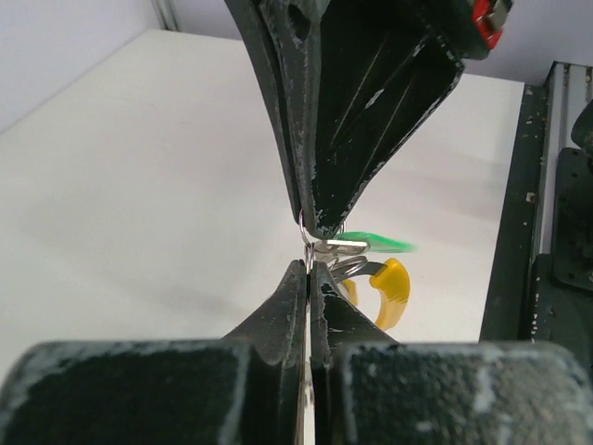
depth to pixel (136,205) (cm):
48.6
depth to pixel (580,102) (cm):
52.3
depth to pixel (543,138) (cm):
49.9
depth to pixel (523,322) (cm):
34.3
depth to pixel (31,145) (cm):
58.9
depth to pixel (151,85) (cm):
66.4
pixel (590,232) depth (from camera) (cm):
37.1
